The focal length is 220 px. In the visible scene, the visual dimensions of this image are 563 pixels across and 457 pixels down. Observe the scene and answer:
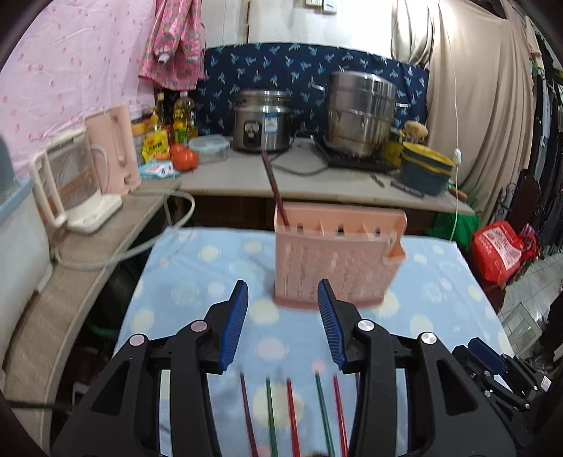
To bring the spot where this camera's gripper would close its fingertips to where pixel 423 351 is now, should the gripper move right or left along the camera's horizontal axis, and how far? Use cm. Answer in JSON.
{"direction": "right", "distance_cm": 5.2}

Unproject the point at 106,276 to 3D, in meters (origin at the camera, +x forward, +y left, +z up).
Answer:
(0.266, 0.292, -0.080)

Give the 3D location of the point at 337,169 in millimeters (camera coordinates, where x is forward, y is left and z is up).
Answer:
(741, -202, 211)

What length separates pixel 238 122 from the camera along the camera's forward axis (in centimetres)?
75.5

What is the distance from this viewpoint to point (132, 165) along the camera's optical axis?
0.467 m

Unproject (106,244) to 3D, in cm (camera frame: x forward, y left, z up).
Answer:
(31.2, 33.3, -3.1)

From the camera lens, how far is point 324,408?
187mm

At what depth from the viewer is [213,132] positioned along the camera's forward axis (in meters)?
1.066

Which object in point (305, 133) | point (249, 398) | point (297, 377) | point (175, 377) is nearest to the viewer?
point (175, 377)

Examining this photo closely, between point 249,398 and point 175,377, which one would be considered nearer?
point 175,377

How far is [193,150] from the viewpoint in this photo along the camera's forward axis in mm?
661

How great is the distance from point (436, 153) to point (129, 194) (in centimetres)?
109.5

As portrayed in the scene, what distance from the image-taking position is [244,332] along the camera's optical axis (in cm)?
27.8

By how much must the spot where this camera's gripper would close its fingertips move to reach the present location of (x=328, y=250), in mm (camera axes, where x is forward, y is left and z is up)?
(116, -54, 9)

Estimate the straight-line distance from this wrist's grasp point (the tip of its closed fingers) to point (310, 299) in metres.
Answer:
0.192

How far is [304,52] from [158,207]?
3.067 feet

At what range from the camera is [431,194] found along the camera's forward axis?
65.1 centimetres

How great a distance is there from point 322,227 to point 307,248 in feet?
0.203

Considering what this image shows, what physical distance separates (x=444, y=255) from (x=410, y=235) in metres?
0.417

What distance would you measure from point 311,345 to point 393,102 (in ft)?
2.629

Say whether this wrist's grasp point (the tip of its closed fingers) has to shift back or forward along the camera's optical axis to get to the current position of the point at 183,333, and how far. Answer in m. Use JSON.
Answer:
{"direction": "back", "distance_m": 0.061}

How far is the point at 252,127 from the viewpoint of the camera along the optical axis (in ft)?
2.423

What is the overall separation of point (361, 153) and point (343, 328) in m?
0.770

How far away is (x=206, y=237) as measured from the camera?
0.439 metres

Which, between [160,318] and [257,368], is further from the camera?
[160,318]

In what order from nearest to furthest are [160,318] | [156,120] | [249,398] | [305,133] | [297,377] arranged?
1. [249,398]
2. [297,377]
3. [160,318]
4. [156,120]
5. [305,133]

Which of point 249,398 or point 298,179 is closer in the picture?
point 249,398
